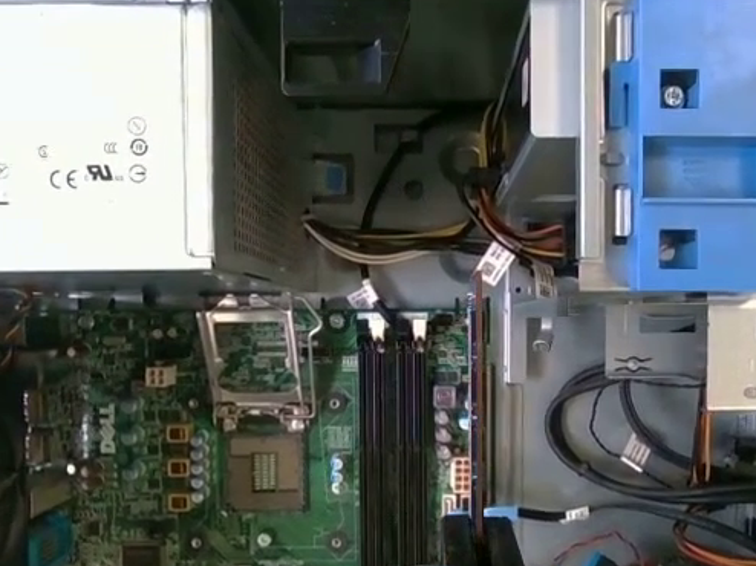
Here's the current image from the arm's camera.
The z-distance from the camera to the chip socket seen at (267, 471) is 31.9 centimetres.
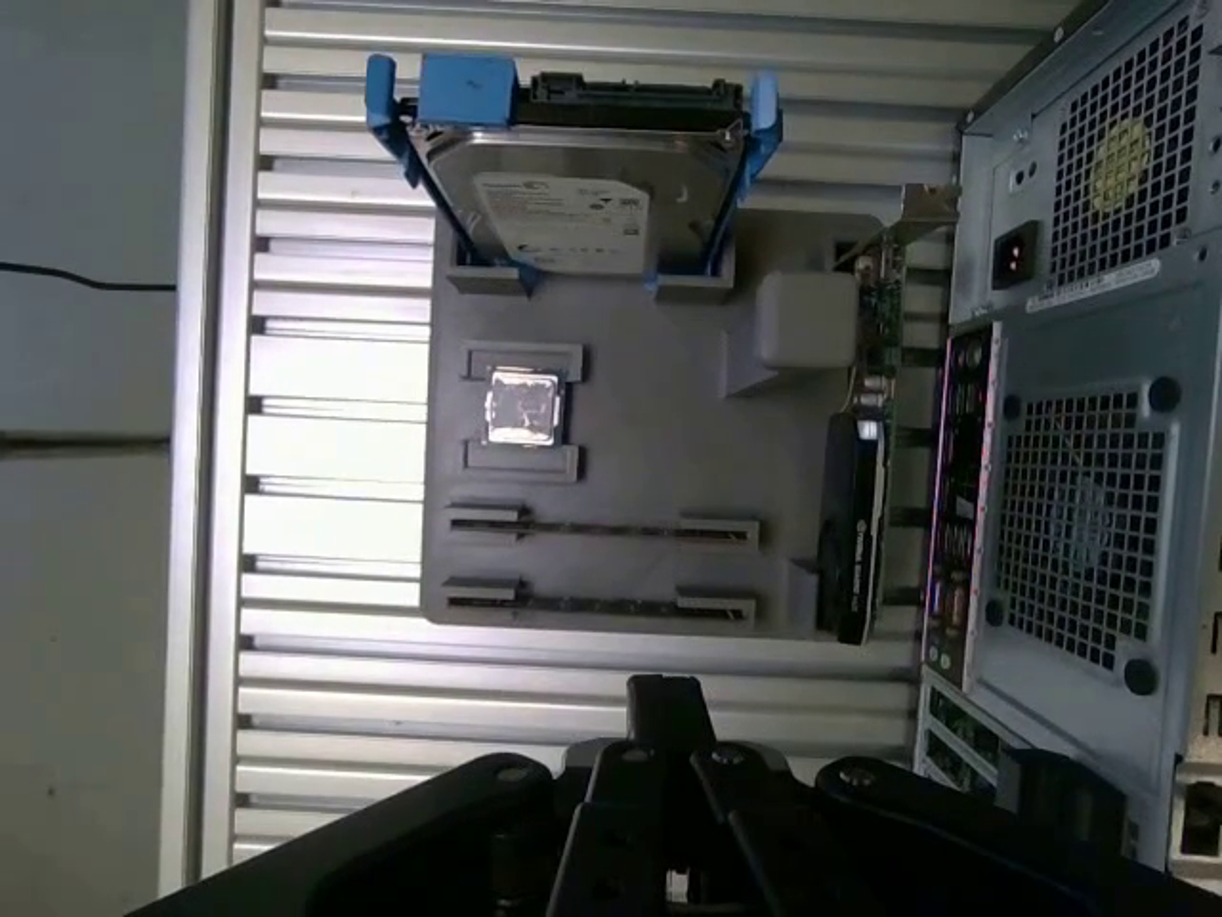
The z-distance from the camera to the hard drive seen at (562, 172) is 23.7 centimetres.
